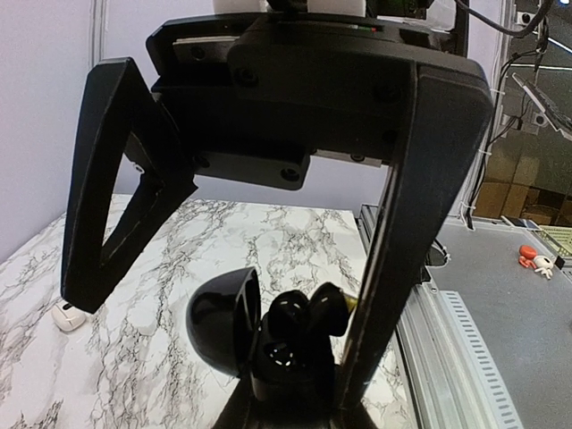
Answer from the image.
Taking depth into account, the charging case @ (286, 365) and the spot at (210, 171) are 4 inches apart.
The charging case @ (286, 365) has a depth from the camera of 3 inches.
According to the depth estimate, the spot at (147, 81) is 25 inches from the camera.
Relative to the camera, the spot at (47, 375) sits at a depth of 10 inches.
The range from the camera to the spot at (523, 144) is 84 inches.
